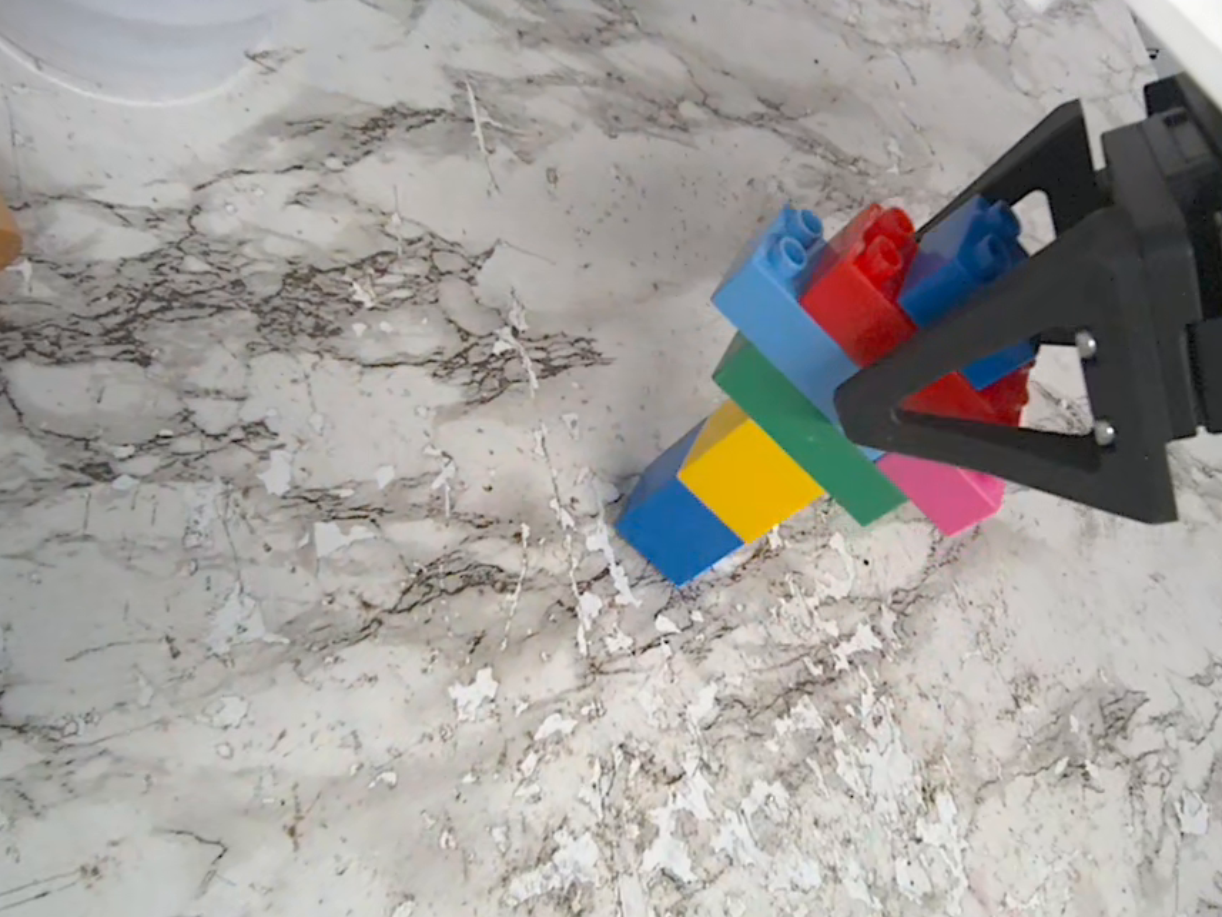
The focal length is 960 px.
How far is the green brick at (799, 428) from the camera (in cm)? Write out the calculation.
Real size ~ 6.1 cm
Endpoints: (725, 356), (888, 514)
Size in pixels = sqrt((888 - 725)**2 + (514 - 356)**2) = 227 px
Depth = focal length * real size / size in pixels = 960 * 6.1 / 227 = 25.8 cm
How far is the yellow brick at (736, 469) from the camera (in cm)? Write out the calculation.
Real size ~ 3.4 cm
Endpoints: (700, 434), (786, 518)
Size in pixels = sqrt((786 - 700)**2 + (518 - 434)**2) = 120 px
Depth = focal length * real size / size in pixels = 960 * 3.4 / 120 = 27.2 cm
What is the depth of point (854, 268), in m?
0.227
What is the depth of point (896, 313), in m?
0.226
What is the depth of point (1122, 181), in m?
0.200
